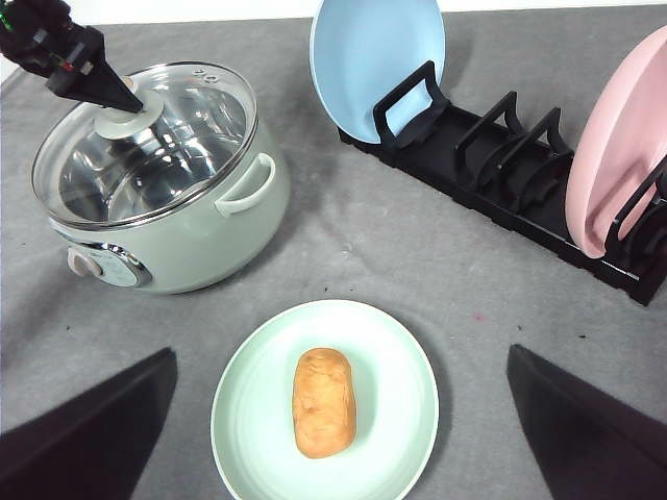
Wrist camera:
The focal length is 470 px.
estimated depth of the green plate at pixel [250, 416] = 17 in
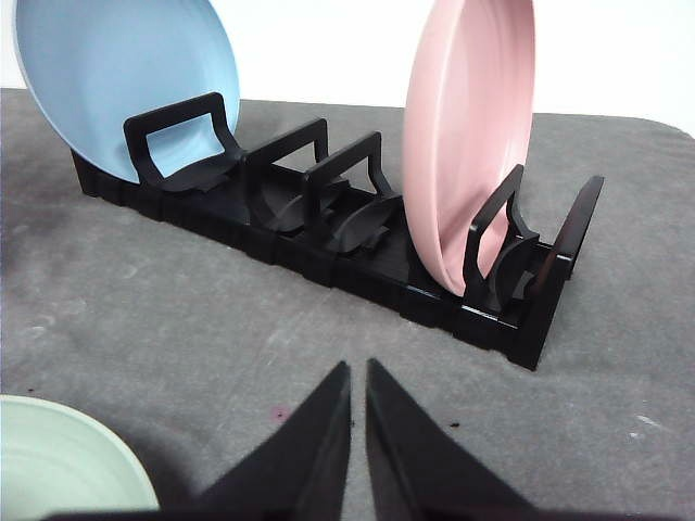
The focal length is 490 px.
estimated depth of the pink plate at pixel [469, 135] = 14 in
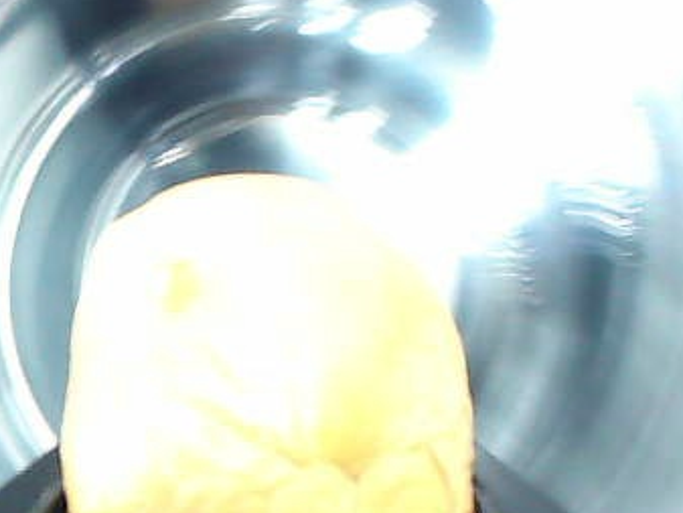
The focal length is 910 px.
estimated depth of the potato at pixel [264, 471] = 3 in
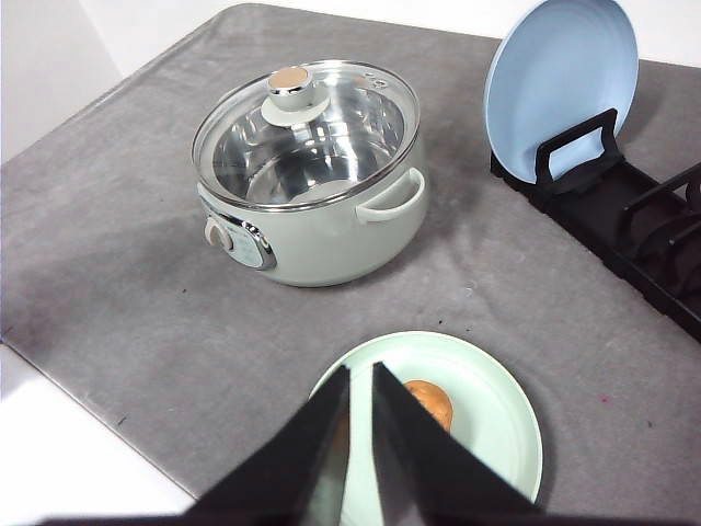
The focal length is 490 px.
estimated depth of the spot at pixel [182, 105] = 33 in
